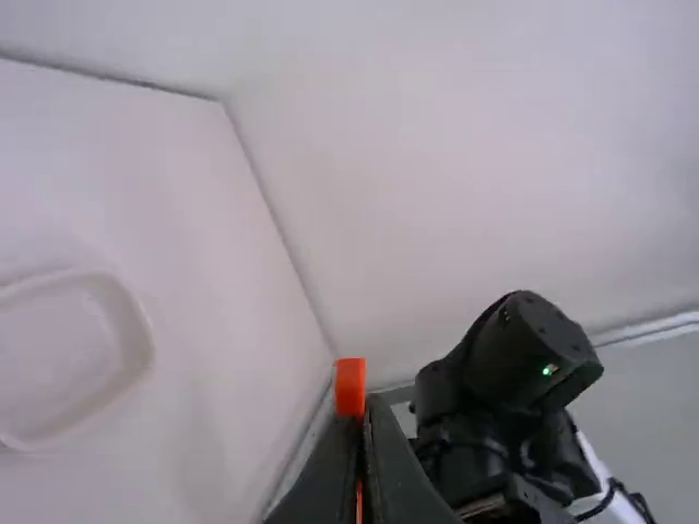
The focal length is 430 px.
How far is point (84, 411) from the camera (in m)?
0.422
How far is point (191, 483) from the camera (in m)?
0.532
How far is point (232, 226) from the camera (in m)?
0.821
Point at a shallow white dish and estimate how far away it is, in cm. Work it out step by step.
Location: (76, 344)
Edges: (76, 270), (76, 428)
Span in the image = 428 - 270 = 158 px
Physical span ≈ 15.7 cm
Depth = focal length × physical span / span in the image = 430 × 15.7 / 158 = 42.7 cm
